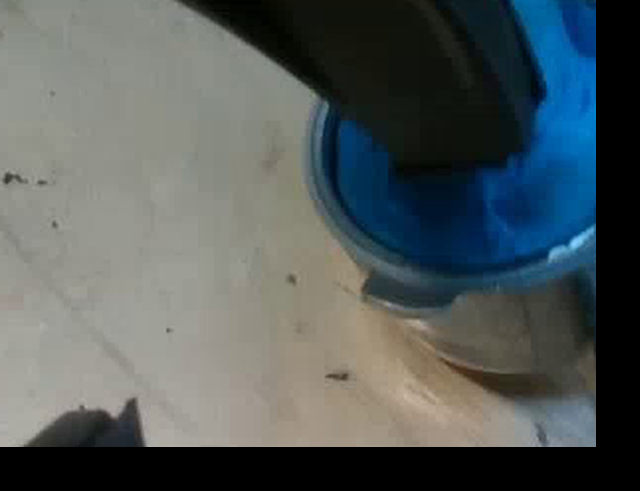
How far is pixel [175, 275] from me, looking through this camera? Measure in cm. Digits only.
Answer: 23
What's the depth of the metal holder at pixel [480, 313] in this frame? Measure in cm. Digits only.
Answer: 18
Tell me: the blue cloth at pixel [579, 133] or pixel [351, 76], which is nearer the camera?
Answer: pixel [351, 76]
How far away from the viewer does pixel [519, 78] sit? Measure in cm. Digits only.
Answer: 16
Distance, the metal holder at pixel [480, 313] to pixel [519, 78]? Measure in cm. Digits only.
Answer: 4
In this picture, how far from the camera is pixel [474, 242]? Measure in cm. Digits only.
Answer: 18
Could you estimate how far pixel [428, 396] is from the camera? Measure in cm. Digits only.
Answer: 20
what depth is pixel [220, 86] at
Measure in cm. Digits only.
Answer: 25
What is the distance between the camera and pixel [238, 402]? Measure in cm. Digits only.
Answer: 21
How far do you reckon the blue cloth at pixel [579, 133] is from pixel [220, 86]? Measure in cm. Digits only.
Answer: 9
